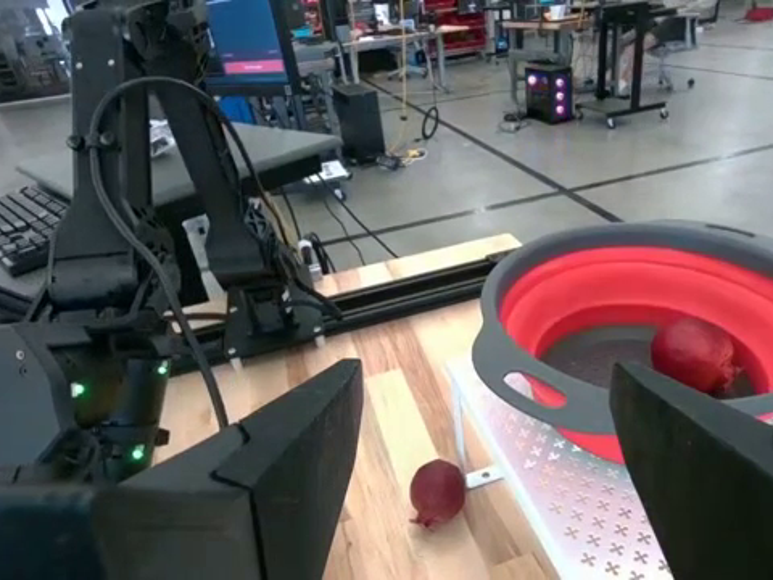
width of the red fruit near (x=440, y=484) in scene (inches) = 1.7
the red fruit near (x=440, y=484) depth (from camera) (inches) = 16.7
